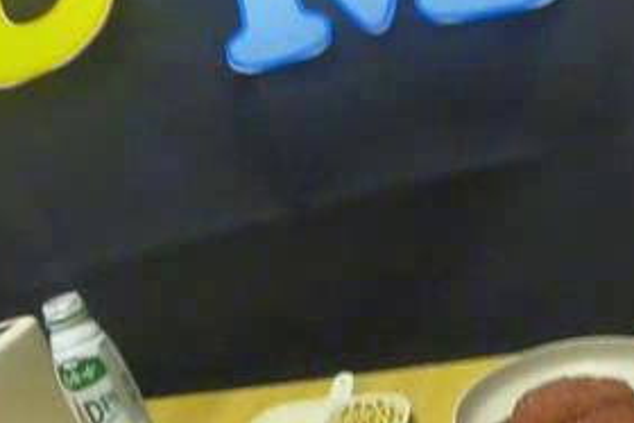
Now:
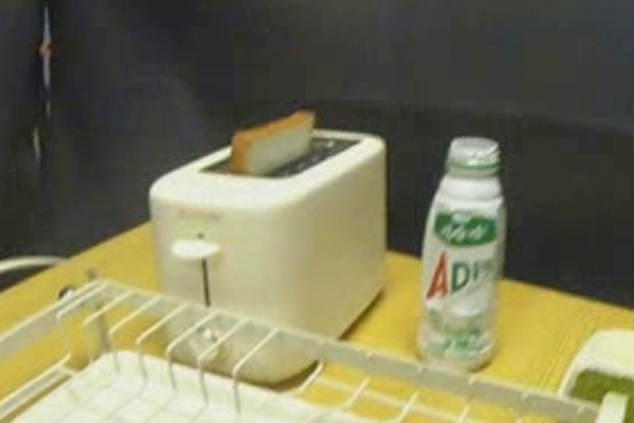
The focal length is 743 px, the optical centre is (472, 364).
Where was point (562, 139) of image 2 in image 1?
[205, 248]
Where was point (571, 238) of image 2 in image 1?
[253, 330]
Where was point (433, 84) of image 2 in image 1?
[86, 243]
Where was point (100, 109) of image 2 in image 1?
out of view
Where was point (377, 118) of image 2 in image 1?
[59, 283]
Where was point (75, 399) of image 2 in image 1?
out of view
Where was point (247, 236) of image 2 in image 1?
out of view
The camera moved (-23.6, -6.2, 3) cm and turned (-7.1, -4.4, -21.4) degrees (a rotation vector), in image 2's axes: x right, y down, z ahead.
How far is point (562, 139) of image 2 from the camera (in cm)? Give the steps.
Match in image 1: (205, 248)
Lens distortion: too large to triangulate
Depth by eye ≈ 71.5 cm
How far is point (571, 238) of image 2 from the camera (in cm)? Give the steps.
Match in image 1: (253, 330)
Lens distortion: too large to triangulate
Depth by eye ≈ 76.6 cm
